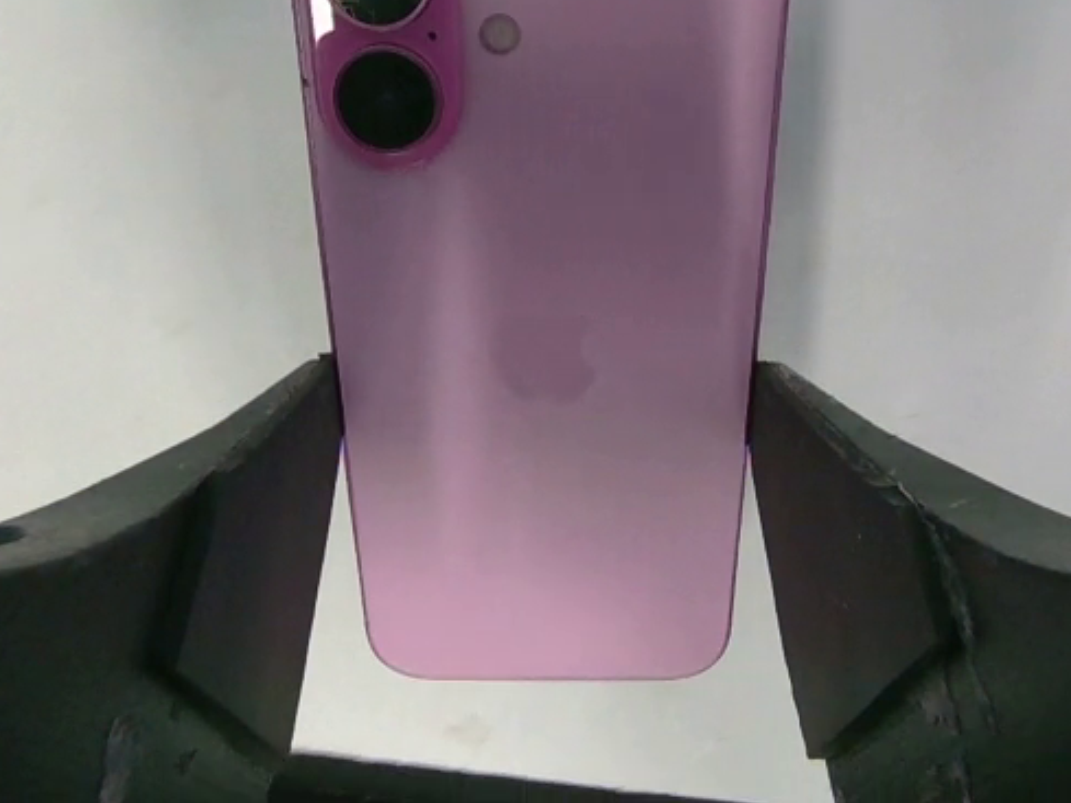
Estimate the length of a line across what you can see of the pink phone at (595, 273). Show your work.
Actual span: about 7.0 cm
Endpoints: (325, 273), (763, 273)
Span in pixels = 763 - 325 = 438 px
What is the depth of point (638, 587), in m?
0.16
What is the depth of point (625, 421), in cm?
14.6
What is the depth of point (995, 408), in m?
0.17
